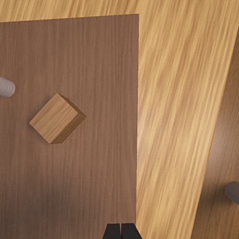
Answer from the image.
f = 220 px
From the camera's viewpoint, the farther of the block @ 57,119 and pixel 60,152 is pixel 60,152.
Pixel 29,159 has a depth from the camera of 29.2 centimeters.
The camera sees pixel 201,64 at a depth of 28.1 centimeters.
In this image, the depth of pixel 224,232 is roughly 105.8 centimeters.
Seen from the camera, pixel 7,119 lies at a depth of 29.9 centimeters.
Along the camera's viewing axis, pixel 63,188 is 28.4 centimeters out.
